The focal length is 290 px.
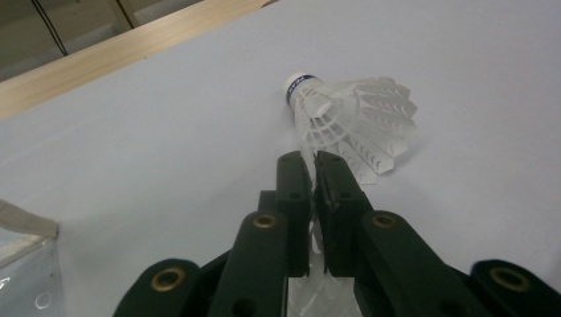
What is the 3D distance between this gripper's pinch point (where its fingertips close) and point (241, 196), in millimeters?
57

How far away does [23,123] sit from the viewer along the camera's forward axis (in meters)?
0.212

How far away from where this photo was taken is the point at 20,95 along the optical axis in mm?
269

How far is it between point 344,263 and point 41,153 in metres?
0.215

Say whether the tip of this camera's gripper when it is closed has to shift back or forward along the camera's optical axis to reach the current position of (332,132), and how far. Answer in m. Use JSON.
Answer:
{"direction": "forward", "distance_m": 0.056}

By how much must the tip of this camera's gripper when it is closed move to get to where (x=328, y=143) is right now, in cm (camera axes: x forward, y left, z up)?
(5.5, -1.8, 1.6)

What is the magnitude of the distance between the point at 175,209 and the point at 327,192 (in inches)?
4.15

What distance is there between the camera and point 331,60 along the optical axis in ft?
0.722

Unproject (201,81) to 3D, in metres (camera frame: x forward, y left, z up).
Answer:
(0.220, 0.061, 0.060)

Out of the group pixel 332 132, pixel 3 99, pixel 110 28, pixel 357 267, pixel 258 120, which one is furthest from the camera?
pixel 110 28

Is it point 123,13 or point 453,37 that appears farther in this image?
point 123,13

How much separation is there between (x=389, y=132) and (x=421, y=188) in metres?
0.034

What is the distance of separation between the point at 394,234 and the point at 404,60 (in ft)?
0.603

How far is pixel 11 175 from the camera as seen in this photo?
18.5cm

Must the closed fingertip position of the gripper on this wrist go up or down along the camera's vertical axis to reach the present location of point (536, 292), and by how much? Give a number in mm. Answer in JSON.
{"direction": "down", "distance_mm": 17}

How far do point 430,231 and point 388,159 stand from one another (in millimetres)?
43

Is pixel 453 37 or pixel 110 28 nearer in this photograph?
pixel 453 37

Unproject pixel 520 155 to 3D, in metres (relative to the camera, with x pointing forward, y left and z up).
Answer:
(0.157, -0.132, 0.002)

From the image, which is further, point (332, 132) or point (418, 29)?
point (418, 29)

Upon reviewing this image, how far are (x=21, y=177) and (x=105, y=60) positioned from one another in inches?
6.19

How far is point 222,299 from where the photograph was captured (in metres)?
0.050

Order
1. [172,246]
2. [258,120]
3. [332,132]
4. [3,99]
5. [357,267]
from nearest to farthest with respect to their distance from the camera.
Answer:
[357,267] → [172,246] → [332,132] → [258,120] → [3,99]

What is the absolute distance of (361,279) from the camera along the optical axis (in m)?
0.074

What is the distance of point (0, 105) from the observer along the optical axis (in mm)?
262

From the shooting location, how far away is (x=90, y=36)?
1.063 meters

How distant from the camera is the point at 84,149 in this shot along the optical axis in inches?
7.52

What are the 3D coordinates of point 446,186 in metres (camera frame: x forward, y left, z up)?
(0.151, -0.087, -0.015)
